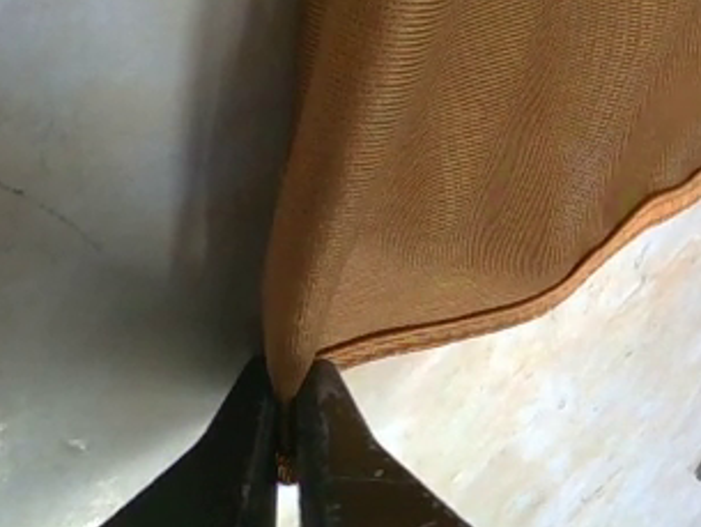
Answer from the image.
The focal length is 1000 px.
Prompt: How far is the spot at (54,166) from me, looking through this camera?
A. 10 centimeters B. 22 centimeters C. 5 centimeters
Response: A. 10 centimeters

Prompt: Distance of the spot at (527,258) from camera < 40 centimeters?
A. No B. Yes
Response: B. Yes

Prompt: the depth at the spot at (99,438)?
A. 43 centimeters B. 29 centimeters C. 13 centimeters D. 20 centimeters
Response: C. 13 centimeters

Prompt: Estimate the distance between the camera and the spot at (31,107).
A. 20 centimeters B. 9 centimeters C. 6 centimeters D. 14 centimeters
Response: B. 9 centimeters

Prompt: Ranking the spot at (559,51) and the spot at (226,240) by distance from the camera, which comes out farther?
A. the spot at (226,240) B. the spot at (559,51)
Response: B. the spot at (559,51)

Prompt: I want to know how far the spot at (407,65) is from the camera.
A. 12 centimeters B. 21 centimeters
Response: A. 12 centimeters

